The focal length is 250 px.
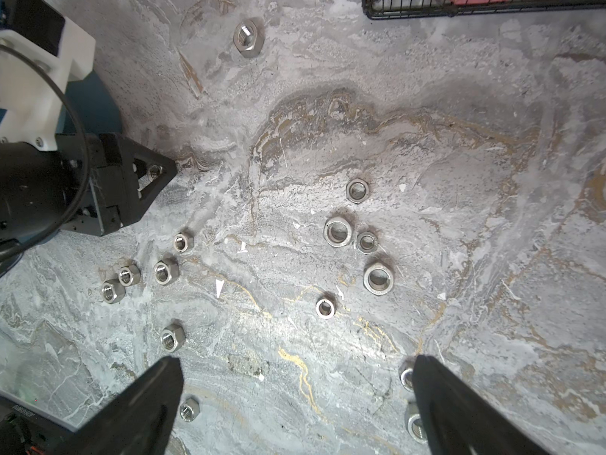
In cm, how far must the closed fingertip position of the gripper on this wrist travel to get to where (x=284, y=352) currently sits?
16.7

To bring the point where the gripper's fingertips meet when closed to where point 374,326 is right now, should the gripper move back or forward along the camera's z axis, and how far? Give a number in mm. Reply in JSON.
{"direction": "forward", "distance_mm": 127}

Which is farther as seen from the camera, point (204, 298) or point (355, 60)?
point (204, 298)

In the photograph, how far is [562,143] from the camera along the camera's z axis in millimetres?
177

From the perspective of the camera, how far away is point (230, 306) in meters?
0.264

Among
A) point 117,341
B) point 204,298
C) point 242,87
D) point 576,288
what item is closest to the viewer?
point 576,288

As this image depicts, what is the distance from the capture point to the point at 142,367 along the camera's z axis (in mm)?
305

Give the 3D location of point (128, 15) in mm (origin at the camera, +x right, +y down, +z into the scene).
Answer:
(-194, -220, 277)

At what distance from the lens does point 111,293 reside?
0.307 m

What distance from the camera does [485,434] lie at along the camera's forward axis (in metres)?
0.062

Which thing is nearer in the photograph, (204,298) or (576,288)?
(576,288)

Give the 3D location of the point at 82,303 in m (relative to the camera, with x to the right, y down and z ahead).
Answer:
(-0.289, 0.093, 0.330)

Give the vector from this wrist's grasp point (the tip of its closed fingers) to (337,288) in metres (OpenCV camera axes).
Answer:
(0.031, 0.002, 0.134)

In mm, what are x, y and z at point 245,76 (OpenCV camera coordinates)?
(-55, -135, 241)

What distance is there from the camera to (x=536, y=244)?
185 millimetres

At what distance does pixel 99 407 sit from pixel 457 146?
49.6cm

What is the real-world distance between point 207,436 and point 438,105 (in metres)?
0.381

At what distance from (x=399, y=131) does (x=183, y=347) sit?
301 millimetres

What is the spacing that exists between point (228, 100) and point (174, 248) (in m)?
0.152

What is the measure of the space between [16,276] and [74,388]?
17.7cm

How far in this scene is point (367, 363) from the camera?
22.7 centimetres

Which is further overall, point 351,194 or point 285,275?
point 285,275

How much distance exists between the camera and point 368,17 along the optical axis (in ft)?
0.669

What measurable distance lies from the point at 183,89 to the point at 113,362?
32.2 centimetres

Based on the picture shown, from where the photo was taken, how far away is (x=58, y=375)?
0.353 meters

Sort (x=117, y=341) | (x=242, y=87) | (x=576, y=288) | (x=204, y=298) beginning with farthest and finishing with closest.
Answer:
1. (x=117, y=341)
2. (x=204, y=298)
3. (x=242, y=87)
4. (x=576, y=288)

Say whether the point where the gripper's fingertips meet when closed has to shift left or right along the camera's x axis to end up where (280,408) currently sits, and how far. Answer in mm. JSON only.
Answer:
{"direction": "left", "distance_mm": 22}
